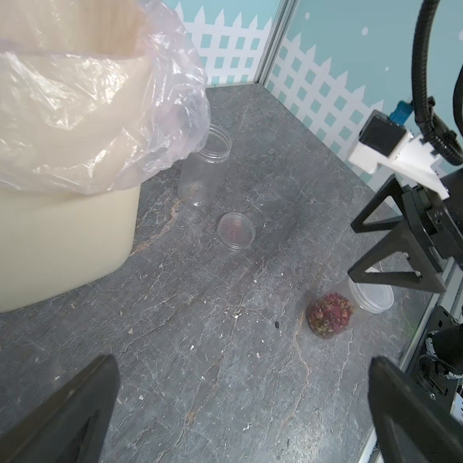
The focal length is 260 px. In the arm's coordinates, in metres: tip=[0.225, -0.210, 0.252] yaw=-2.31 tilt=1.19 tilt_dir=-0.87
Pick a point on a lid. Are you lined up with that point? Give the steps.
Lid: pixel (374, 296)
Going straight down, the gripper lands at: (167, 426)
Offset right in the image ≈ 0.211 m
Offset up in the image ≈ 0.117 m
Image right, in the arm's axes = (cos(yaw), sin(yaw)) = (cos(-2.31), sin(-2.31)) = (-0.674, -0.739)
Image up, in the arm's axes = (-sin(yaw), cos(yaw)) = (0.739, -0.674)
Move = offset right × image right + offset up × image up = 0.211 × (-0.674, -0.739) + 0.117 × (0.739, -0.674) = (-0.056, -0.235) m
Target = tip + move = (0.225, -0.210) + (-0.056, -0.235) = (0.169, -0.445) m
Distance to move = √((-0.056)² + (-0.235)²) = 0.242 m
Lined up (within 0.02 m)? 0.242 ≥ 0.02, so no
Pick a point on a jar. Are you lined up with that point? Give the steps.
Jar: pixel (351, 303)
Going straight down, the gripper lands at: (167, 426)
Offset right in the image ≈ 0.195 m
Offset up in the image ≈ 0.117 m
Image right, in the arm's axes = (cos(yaw), sin(yaw)) = (cos(-2.31), sin(-2.31)) = (-0.674, -0.739)
Image up, in the arm's axes = (-sin(yaw), cos(yaw)) = (0.739, -0.674)
Move = offset right × image right + offset up × image up = 0.195 × (-0.674, -0.739) + 0.117 × (0.739, -0.674) = (-0.045, -0.223) m
Target = tip + move = (0.225, -0.210) + (-0.045, -0.223) = (0.180, -0.433) m
Distance to move = √((-0.045)² + (-0.223)²) = 0.227 m
Lined up (within 0.02 m)? 0.227 ≥ 0.02, so no
